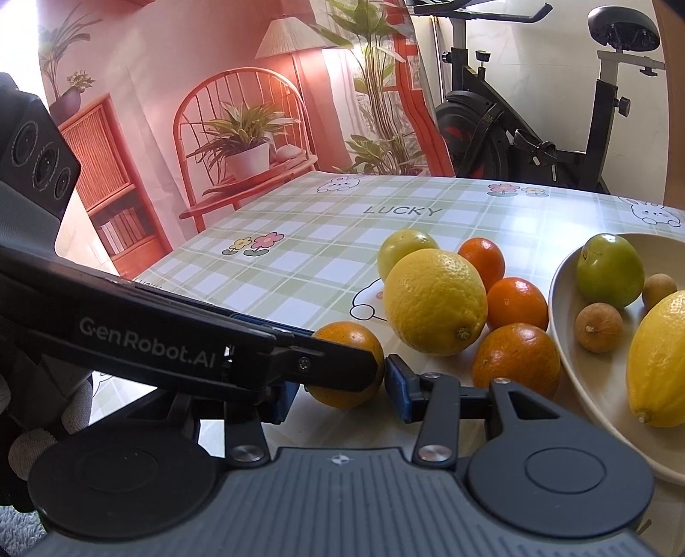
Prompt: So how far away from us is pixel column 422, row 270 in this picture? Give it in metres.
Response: Around 0.156 metres.

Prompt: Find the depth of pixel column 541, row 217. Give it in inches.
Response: Around 10.6 inches.

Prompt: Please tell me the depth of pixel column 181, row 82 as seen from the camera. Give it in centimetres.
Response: Around 67.9 centimetres.

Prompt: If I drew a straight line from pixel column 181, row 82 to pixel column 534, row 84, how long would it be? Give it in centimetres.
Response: Around 127.5 centimetres.

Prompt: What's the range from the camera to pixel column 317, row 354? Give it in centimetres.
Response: Around 10.2 centimetres.

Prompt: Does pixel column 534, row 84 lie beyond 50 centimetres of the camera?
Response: Yes.

